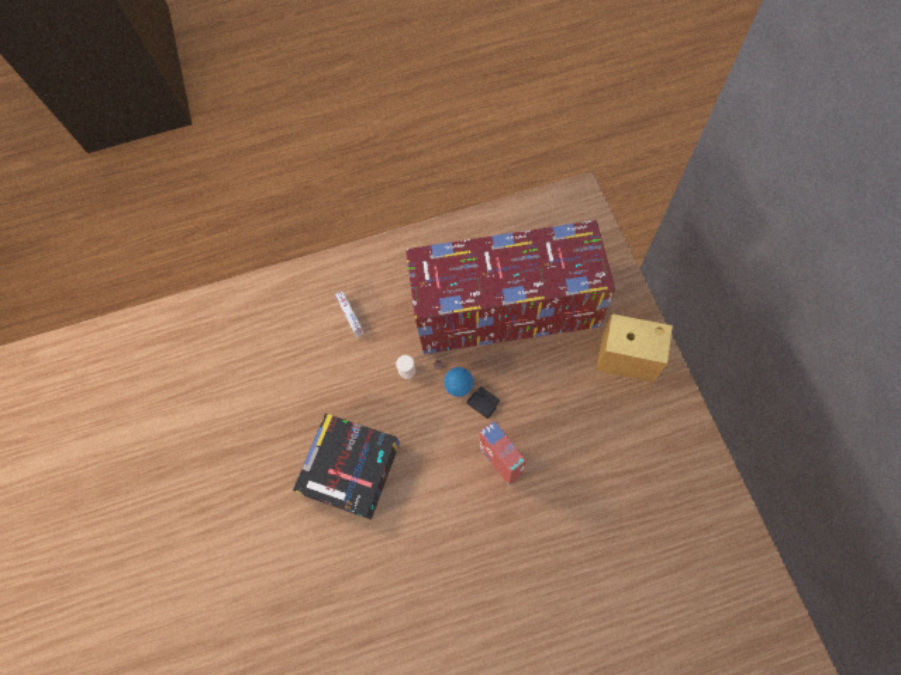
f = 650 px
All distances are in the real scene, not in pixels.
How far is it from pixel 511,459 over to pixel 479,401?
0.131 m
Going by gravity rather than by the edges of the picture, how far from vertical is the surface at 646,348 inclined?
90 degrees
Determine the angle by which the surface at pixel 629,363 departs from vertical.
1 degree
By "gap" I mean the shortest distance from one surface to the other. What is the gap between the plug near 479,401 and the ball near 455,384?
0.006 m
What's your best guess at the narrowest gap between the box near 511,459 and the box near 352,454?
0.106 m
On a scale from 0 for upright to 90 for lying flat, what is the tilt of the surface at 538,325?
0 degrees
